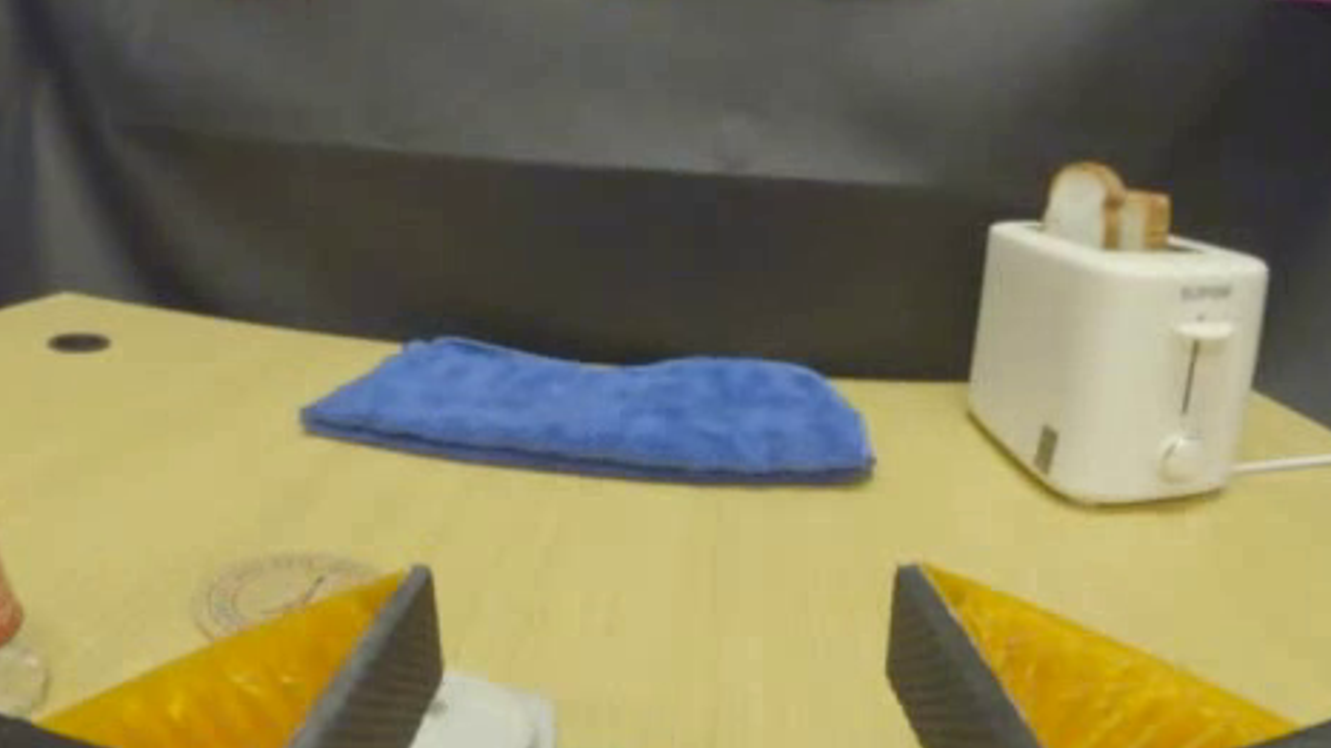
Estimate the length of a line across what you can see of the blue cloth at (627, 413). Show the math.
Real size ≈ 33.6 cm
Edges: (331, 393), (864, 430)
Size in pixels = √((864 − 331)² + (430 − 393)²) = 534 px
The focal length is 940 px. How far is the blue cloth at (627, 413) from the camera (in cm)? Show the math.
Distance from the camera = focal length × real size ÷ size in pixels = 940 × 33.6 ÷ 534 = 59.1 cm
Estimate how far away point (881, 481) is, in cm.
52.6
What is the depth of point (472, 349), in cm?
70.3
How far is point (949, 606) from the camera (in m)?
0.126
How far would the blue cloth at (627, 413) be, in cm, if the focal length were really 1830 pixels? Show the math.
Distance from the camera = focal length × real size ÷ size in pixels = 1830 × 33.6 ÷ 534 = 115.1 cm
